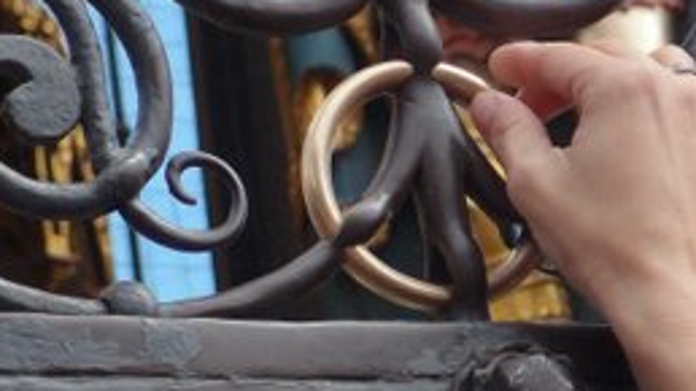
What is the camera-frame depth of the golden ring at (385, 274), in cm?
249.2
